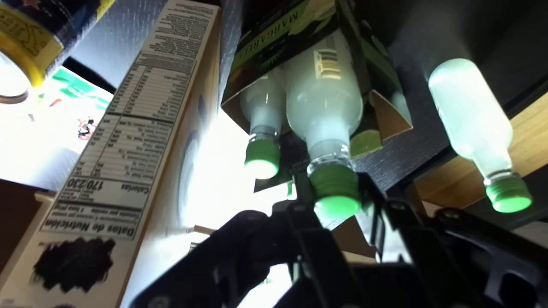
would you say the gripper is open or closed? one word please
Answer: closed
How much more distant from the viewpoint is the point at (391,90) than the point at (73,238) (m)? Return JSON.
Answer: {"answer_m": 0.113}
Tell me the distance from the camera to the bottle at pixel (323,94). Report lengths in m. Return JSON.
Answer: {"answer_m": 0.190}
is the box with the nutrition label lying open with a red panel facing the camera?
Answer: no, the panel facing the camera is whitish with dark printed text.
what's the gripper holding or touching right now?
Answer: it looks to be gripping the neck end of a pale bottle by its green cap.
For this photo, is the point at (72,261) or the point at (120,186) closer to the camera? Return JSON.
Answer: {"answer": "point at (72,261)"}
